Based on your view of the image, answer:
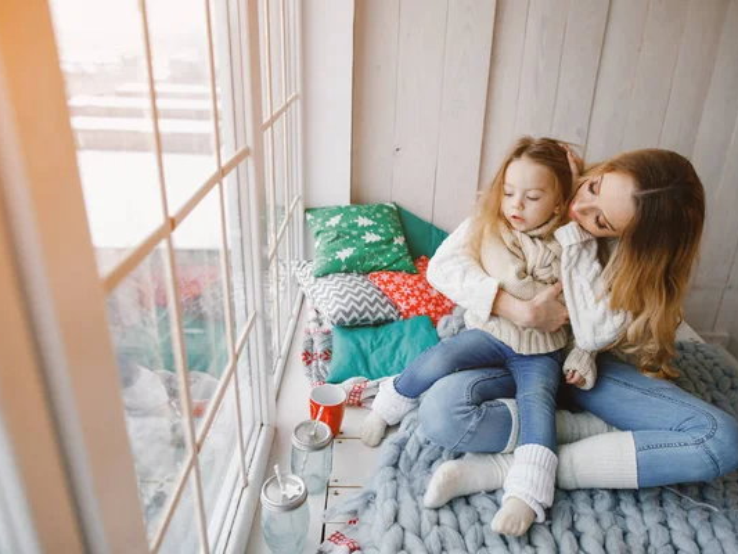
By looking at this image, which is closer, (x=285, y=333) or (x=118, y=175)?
(x=118, y=175)

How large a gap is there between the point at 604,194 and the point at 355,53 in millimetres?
1171

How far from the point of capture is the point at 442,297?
1.95 m

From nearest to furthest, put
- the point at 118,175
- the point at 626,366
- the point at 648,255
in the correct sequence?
the point at 118,175, the point at 648,255, the point at 626,366

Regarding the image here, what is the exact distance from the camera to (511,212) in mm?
1272

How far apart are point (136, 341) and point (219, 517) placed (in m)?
0.52

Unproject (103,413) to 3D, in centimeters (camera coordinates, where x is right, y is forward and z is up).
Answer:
(-24, 55, -13)

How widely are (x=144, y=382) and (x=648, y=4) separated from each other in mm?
1939

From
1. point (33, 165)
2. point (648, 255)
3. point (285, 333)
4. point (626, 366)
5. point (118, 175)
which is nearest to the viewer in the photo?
point (33, 165)

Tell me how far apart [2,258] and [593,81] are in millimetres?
2001

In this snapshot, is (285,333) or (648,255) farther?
(285,333)

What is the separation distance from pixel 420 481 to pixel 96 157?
3.16ft

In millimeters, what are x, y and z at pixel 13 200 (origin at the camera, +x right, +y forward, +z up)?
(-253, 425, 55)

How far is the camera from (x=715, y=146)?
205cm

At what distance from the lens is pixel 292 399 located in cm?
161

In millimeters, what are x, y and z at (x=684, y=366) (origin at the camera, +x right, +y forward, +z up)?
(933, 1704, -264)

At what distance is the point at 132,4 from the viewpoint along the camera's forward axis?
654 millimetres

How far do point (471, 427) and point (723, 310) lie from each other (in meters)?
1.53

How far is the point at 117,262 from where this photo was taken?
629mm

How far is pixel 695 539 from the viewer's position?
3.85 ft

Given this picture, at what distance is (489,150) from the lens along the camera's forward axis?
2.14m

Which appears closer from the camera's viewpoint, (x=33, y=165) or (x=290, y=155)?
(x=33, y=165)

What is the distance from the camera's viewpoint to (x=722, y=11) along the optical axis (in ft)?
6.20
